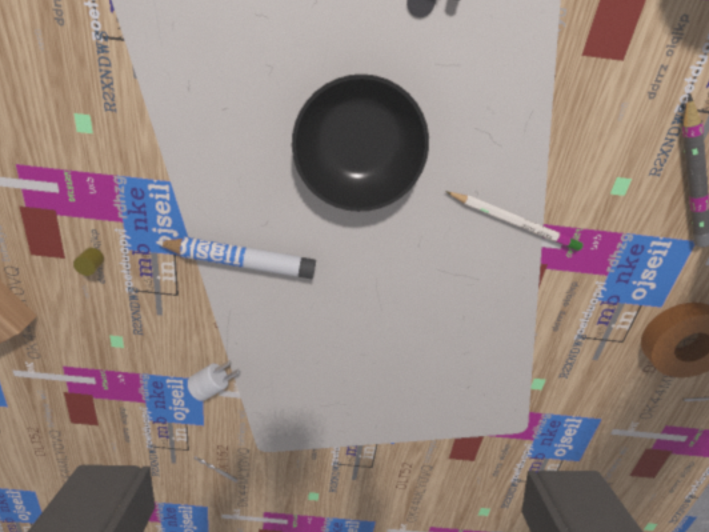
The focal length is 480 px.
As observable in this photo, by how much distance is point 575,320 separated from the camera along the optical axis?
433 mm

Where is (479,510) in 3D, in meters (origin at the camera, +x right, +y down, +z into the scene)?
(0.147, 0.287, 0.566)

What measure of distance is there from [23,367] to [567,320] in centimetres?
51.7

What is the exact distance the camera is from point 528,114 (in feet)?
1.132

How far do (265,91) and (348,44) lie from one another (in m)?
0.065

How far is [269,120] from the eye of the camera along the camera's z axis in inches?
13.64

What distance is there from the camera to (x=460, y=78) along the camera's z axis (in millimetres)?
333

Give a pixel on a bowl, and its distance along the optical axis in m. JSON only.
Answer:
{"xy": [360, 143], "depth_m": 0.351}

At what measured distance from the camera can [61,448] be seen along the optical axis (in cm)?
51.7

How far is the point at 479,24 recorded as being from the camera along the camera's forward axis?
317mm

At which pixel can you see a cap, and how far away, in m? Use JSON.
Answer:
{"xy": [88, 262], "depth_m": 0.384}

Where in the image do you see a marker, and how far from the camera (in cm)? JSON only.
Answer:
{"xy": [241, 256], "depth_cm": 38.3}

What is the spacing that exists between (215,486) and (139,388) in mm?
160

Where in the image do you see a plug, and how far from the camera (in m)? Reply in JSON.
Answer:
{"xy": [209, 380], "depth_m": 0.436}

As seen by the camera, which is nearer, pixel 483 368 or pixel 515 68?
pixel 515 68

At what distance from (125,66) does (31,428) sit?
1.322 ft

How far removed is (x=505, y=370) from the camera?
0.461 metres

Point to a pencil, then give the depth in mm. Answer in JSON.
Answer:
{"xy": [517, 220], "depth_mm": 377}

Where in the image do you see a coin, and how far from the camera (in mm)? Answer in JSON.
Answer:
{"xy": [421, 0], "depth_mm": 309}

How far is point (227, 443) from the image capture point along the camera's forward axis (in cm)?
51.2

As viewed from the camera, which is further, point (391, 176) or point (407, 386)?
point (407, 386)

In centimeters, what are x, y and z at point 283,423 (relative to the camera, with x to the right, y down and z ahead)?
(-7.4, 16.4, 49.6)
